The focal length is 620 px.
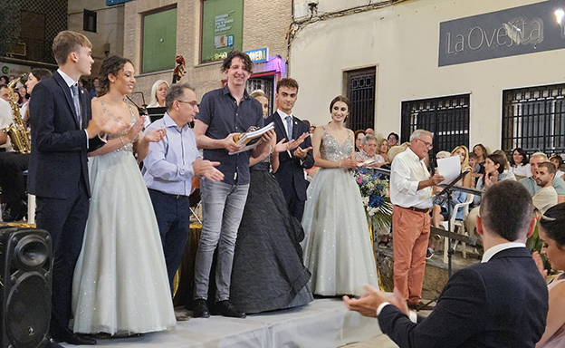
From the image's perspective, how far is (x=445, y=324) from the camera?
2035mm

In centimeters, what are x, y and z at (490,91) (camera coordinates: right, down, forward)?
(374, -149, 1114)

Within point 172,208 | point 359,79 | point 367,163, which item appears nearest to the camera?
point 172,208

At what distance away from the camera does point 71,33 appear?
3.36 m

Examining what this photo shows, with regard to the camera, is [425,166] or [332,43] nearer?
[425,166]

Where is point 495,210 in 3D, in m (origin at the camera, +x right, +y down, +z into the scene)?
(0.75, 0.13, 2.18)

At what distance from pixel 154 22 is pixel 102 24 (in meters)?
5.73

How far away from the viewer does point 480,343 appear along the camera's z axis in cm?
205

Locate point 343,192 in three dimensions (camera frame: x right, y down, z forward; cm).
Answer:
(54, 17, 551)

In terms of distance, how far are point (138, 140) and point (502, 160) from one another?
20.4 ft

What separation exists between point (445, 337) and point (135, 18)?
19.0 metres

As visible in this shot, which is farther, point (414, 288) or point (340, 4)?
point (340, 4)

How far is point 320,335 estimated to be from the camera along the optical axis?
15.3 ft

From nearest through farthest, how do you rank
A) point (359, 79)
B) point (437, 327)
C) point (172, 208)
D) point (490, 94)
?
1. point (437, 327)
2. point (172, 208)
3. point (490, 94)
4. point (359, 79)

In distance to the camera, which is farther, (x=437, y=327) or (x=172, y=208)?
(x=172, y=208)

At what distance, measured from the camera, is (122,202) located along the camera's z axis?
361 cm

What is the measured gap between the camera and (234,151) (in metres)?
4.25

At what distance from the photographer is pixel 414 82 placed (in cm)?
1225

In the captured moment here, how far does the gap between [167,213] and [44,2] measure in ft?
77.9

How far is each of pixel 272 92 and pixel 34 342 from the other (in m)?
13.4

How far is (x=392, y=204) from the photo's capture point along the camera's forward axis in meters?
6.41

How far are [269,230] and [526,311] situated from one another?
2.82 m

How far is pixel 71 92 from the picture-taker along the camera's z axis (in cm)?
340
